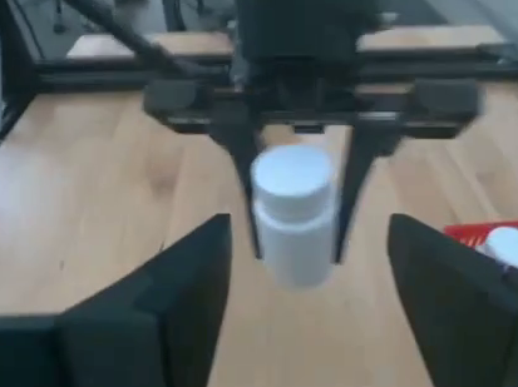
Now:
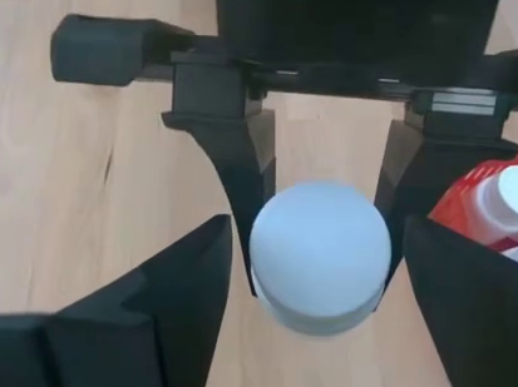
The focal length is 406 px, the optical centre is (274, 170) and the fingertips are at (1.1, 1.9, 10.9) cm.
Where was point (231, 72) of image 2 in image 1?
[244, 106]
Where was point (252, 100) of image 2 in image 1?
[257, 128]
